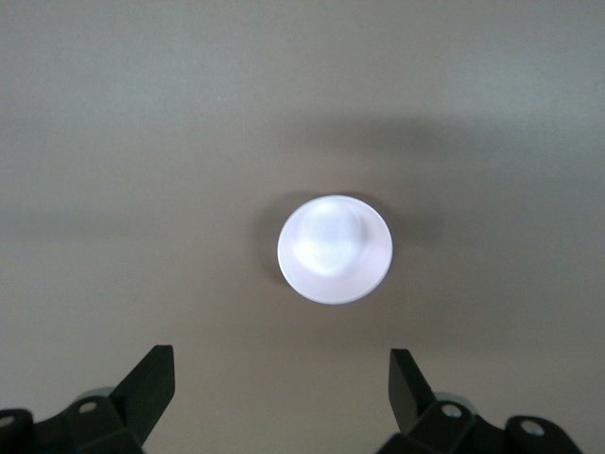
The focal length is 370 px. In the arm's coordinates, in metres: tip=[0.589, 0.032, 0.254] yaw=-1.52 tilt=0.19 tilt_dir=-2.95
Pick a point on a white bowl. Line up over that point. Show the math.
White bowl: at (335, 245)
Going straight down, the gripper lands at: (289, 228)
Offset right in the picture ≈ 0.051 m
Offset up in the picture ≈ -0.026 m
Picture right, in the arm's axes = (cos(yaw), sin(yaw)) = (cos(-1.52), sin(-1.52)) = (0.051, -0.999)
Picture up, in the arm's axes = (-sin(yaw), cos(yaw)) = (0.999, 0.051)
Move = offset right * picture right + offset up * picture up = 0.051 * (0.051, -0.999) + (-0.026) * (0.999, 0.051) = (-0.023, -0.052) m
New position = tip + move = (0.589, 0.032) + (-0.023, -0.052) = (0.566, -0.020) m
Distance to move = sqrt((-0.023)^2 + (-0.052)^2) = 0.057 m
Lined up to begin with (within 0.02 m)? 0.057 >= 0.02, so no
